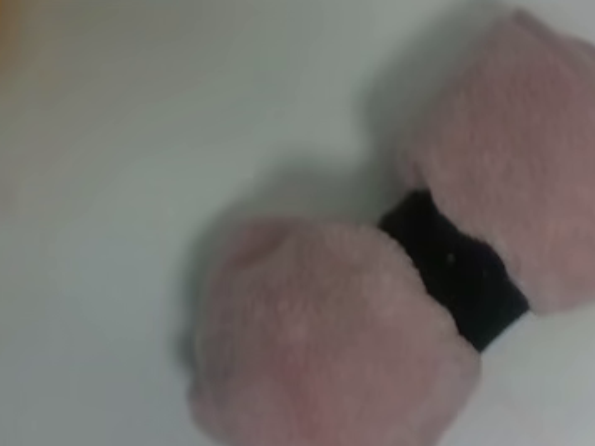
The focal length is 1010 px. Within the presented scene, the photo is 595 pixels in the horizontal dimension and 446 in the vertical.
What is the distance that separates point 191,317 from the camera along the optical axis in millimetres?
380

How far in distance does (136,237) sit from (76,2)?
89 millimetres

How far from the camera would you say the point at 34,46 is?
15.15 inches

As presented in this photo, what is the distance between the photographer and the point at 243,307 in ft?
1.050

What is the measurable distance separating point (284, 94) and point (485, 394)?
13.5cm

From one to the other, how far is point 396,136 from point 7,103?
14.4cm

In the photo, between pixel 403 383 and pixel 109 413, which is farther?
pixel 109 413

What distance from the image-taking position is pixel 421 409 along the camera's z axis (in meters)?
0.307

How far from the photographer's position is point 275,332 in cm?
30.9

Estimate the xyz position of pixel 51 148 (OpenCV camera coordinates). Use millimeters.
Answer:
(-91, -27, 384)

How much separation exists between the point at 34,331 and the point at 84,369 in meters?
0.023

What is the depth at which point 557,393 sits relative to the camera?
372 mm

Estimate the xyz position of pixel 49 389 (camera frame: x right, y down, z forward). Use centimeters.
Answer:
(-9.2, 6.2, 38.3)

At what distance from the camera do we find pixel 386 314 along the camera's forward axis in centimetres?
30.0

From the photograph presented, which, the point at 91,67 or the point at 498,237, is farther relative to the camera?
the point at 91,67

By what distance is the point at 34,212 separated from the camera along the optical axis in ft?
1.260

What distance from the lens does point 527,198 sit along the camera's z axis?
300 mm

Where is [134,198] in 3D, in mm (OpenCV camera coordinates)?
(-60, -9, 382)

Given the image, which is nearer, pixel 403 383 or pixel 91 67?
pixel 403 383

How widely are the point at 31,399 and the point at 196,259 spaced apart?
0.266ft

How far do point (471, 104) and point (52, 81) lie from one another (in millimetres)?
162
